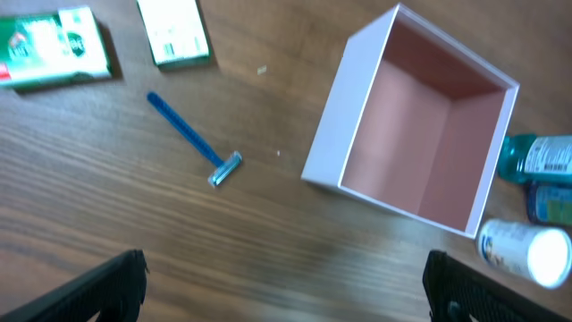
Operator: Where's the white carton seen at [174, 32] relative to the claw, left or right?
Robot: The white carton seen at [174, 32]? left.
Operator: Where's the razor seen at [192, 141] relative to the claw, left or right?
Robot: The razor seen at [192, 141]? left.
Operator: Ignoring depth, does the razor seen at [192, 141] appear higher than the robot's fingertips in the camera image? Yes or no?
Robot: Yes.
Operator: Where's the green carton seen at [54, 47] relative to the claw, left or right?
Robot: The green carton seen at [54, 47]? left.
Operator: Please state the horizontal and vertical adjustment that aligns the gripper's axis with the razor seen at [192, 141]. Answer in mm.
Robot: Move 99 millimeters left and 44 millimeters down.
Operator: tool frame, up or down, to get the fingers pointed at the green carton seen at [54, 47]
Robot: Shift up.
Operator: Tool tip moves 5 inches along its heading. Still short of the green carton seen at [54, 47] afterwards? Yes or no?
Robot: Yes.
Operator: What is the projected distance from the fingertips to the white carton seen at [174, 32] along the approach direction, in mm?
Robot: Something like 236 millimeters.
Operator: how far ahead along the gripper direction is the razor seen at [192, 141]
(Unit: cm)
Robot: 21.5 centimeters along the approach axis.
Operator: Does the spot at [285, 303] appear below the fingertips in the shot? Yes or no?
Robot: Yes.
